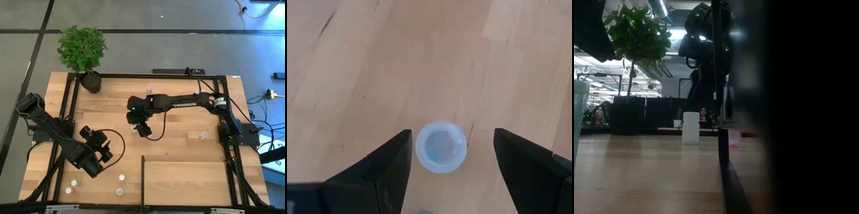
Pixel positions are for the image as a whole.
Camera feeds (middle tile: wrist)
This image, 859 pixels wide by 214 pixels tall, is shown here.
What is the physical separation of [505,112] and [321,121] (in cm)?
16.8

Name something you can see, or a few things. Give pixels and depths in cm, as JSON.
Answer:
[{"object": "planked table", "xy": [332, 69], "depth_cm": 19.3}]

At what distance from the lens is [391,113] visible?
7.32 inches

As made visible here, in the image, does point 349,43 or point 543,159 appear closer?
point 543,159

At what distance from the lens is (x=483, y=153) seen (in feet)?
0.587

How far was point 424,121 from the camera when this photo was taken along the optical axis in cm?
18.4

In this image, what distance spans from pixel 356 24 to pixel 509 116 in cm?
17.2

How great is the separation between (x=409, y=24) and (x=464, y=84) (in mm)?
81

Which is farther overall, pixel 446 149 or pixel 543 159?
pixel 446 149

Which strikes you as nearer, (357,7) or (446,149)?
(446,149)

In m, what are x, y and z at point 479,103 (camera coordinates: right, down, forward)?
(0.046, -0.003, 0.186)

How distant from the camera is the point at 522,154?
3.12 inches

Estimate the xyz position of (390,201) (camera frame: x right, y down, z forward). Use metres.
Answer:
(-0.014, 0.034, 0.072)

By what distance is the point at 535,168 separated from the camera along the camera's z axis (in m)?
0.071

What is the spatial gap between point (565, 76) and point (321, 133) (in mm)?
235

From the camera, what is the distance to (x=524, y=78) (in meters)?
0.190

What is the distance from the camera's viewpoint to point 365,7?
204 millimetres

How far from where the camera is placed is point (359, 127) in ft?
0.605
